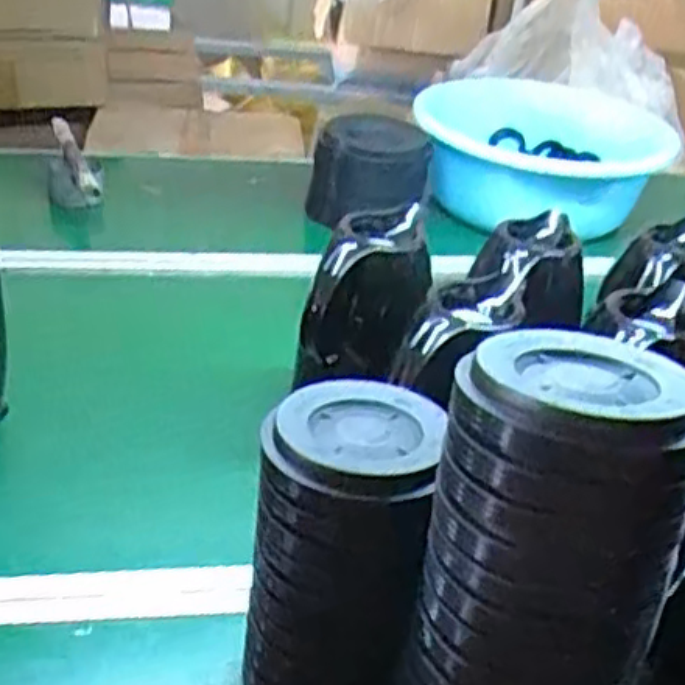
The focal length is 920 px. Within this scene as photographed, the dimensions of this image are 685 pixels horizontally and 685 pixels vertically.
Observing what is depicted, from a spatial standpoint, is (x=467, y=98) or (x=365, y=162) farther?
(x=467, y=98)

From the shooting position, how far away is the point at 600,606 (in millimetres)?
471

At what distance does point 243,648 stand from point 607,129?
114.2cm

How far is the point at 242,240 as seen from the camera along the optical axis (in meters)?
1.435

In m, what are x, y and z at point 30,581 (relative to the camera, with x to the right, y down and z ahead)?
(-0.239, 0.183, 0.683)

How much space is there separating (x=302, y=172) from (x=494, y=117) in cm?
34.9

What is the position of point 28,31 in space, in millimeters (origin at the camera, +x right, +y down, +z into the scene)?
(-573, -566, 1688)

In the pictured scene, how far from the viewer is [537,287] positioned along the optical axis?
0.859m

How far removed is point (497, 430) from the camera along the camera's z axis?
1.485 ft

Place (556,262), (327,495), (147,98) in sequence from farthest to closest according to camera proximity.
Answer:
(147,98) → (556,262) → (327,495)

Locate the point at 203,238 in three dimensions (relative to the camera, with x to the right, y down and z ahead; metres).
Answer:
(-0.212, -0.157, 1.403)

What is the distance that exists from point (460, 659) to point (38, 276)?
2.485 ft

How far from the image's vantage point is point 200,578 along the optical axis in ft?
2.333

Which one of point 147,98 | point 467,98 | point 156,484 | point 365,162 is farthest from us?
point 147,98

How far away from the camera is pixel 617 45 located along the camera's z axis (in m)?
2.034

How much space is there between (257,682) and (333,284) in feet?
1.156

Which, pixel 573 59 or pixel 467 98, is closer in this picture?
pixel 467 98

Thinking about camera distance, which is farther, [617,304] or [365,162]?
[365,162]

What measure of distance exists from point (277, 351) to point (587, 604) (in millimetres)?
717

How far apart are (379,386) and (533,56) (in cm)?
171.7

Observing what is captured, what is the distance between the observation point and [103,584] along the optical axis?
2.287 ft

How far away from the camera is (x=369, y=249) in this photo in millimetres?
816

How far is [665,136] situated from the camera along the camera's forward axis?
1533 mm
